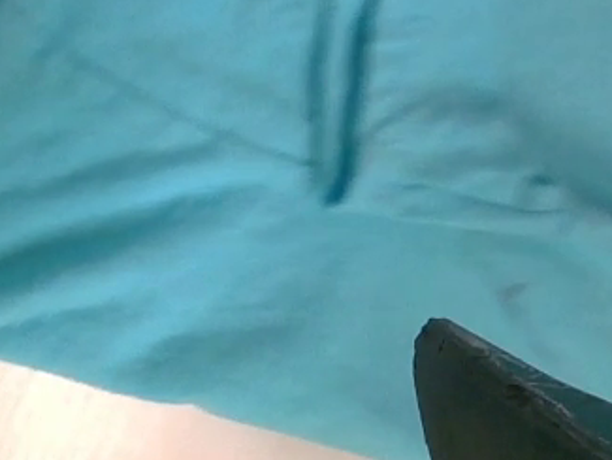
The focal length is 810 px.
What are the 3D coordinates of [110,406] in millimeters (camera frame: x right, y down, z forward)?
(-54, 48, 215)

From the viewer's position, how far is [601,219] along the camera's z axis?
288mm

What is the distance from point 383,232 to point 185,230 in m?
0.063

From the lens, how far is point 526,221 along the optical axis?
0.272 meters

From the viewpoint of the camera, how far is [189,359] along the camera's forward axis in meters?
0.219

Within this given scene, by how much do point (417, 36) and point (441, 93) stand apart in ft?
0.063

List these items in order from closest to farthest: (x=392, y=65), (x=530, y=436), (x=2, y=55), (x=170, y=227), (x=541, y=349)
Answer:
(x=530, y=436)
(x=2, y=55)
(x=170, y=227)
(x=392, y=65)
(x=541, y=349)

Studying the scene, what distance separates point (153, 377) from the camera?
216 mm

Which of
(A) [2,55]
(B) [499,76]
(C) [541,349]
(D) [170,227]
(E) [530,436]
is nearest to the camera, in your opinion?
(E) [530,436]

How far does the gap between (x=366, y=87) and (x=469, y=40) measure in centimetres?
3.8

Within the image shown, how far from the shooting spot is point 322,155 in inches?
8.87

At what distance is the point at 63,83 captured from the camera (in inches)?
7.13

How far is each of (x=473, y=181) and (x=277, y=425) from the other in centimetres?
9.4

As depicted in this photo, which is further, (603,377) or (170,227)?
(603,377)

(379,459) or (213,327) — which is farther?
(379,459)

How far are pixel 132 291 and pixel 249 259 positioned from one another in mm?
34

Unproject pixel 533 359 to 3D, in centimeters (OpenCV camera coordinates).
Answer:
(7.6, 4.4, 29.0)

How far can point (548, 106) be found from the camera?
0.268 meters

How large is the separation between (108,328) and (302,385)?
65 millimetres

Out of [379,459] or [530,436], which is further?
[379,459]

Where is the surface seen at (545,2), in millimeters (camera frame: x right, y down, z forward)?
(70, -68, 257)

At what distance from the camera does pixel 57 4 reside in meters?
0.175

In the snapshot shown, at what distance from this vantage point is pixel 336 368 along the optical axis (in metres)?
0.245
